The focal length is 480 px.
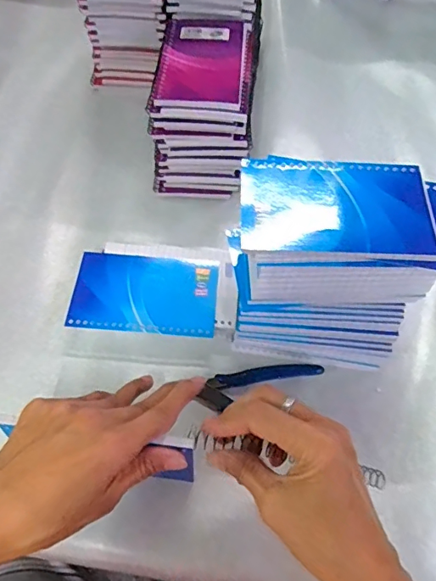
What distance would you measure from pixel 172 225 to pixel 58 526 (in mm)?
315

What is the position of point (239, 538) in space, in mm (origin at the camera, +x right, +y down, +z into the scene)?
(16, 182, 358)

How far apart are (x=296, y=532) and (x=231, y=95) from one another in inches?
14.55

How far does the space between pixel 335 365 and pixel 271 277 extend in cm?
12.8

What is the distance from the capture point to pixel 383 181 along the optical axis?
34.3 centimetres

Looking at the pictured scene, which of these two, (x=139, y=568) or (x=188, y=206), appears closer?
(x=139, y=568)

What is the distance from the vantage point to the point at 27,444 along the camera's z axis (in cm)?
27.7

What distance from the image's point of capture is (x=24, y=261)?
18.75 inches

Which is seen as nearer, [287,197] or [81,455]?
[81,455]

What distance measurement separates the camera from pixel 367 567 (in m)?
0.252

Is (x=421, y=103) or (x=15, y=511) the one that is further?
(x=421, y=103)

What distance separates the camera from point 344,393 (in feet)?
1.362

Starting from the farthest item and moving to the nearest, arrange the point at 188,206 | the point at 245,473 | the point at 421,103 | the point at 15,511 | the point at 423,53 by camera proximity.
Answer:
the point at 423,53
the point at 421,103
the point at 188,206
the point at 245,473
the point at 15,511

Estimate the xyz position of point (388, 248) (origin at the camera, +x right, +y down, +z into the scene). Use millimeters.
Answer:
(111, -27, 315)

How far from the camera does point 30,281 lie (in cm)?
46.2

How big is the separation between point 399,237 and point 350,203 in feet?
0.130

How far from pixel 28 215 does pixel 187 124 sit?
0.201m

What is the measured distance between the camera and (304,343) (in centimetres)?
41.9

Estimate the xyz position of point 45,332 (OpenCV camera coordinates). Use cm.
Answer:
(-15.7, 3.8, 43.0)

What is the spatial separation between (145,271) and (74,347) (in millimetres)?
95

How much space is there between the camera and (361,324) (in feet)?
1.301

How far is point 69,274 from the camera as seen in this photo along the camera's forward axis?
1.516 feet

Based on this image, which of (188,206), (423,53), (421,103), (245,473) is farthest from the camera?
(423,53)
